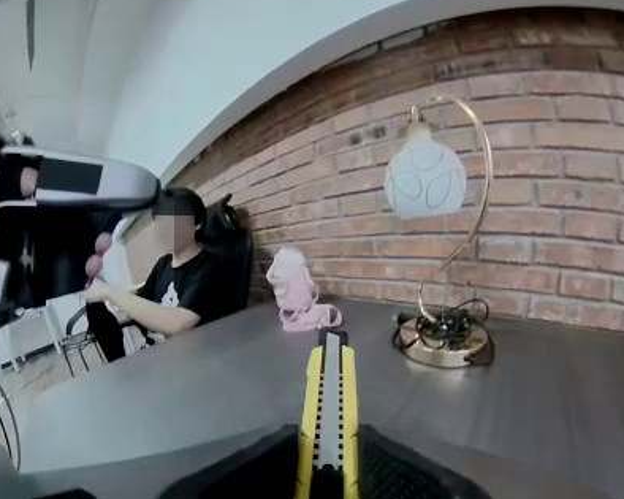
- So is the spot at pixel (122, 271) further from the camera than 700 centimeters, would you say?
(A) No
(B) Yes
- A
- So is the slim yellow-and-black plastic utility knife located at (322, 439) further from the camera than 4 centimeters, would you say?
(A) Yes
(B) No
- A
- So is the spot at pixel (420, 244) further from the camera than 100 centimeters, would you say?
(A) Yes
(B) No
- B
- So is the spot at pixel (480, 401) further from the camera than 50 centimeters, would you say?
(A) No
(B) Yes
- A
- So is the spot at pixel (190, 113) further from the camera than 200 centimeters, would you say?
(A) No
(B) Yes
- A
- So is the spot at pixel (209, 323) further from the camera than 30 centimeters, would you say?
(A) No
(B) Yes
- B
